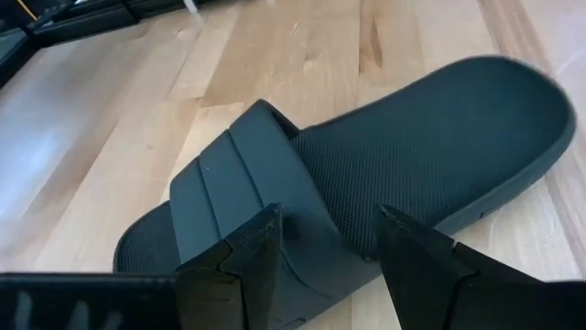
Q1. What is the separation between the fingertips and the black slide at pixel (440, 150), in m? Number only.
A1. 0.066

